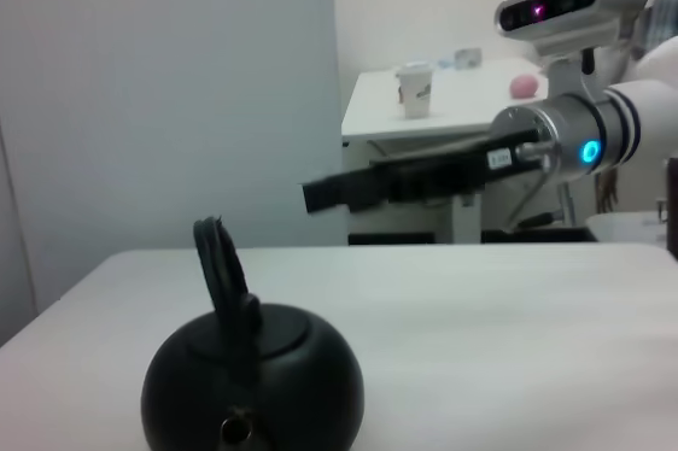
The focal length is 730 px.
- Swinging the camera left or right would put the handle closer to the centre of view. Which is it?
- left
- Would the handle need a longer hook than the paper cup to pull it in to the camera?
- no
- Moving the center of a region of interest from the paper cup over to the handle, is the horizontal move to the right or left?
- left
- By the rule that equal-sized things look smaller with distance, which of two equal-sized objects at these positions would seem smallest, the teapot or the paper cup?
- the paper cup
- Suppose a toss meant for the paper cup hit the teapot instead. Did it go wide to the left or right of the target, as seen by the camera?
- left
